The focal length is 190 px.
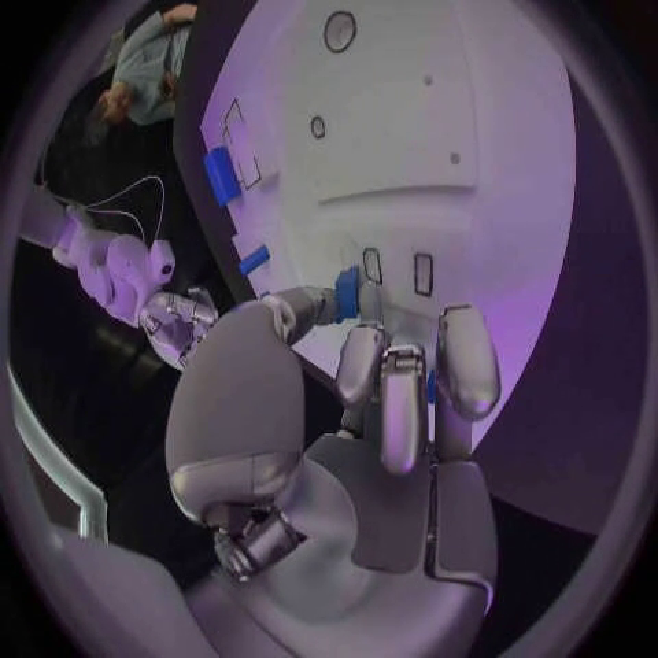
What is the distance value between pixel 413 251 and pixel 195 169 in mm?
462

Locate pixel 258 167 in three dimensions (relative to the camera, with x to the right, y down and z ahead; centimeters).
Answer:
(-6.3, -11.3, 13.3)

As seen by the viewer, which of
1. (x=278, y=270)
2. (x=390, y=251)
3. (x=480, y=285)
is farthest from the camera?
(x=278, y=270)

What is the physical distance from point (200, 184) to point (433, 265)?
0.461m

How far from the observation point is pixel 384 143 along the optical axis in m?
0.078

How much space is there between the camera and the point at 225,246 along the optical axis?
358 millimetres

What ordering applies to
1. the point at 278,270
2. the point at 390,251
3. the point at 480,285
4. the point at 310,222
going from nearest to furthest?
1. the point at 480,285
2. the point at 390,251
3. the point at 310,222
4. the point at 278,270

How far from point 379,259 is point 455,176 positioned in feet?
0.217

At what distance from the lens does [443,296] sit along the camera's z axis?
0.101m

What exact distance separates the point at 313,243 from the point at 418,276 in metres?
0.096

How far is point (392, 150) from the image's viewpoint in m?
0.077

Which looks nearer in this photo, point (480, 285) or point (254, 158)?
point (480, 285)

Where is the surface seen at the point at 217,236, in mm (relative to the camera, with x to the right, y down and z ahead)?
(-266, -175, 373)

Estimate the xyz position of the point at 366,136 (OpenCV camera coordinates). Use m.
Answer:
(0.020, -0.085, 0.081)

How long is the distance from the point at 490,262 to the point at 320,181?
4.56 inches

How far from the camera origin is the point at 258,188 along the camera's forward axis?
0.179 metres

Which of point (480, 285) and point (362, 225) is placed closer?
point (480, 285)

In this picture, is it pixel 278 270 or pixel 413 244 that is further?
pixel 278 270

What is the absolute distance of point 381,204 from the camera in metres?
0.102

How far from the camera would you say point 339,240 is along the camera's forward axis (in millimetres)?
139

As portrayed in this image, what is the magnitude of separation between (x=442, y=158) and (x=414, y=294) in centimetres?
6.8

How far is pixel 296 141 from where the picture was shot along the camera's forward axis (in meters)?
0.110

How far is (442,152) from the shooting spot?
6.3 centimetres
